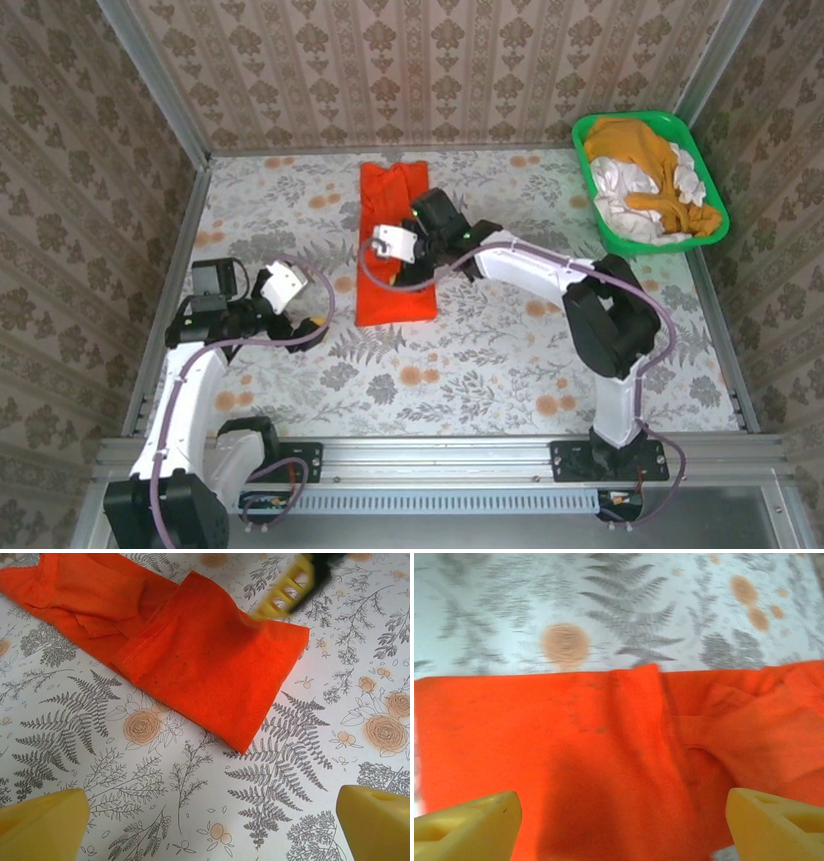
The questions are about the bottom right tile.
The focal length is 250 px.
the orange cloth near (600,746) horizontal side vs hand:
left
the orange cloth near (600,746) forward offset from the gripper tips along the gripper's pointing direction (centimetres):
8.1
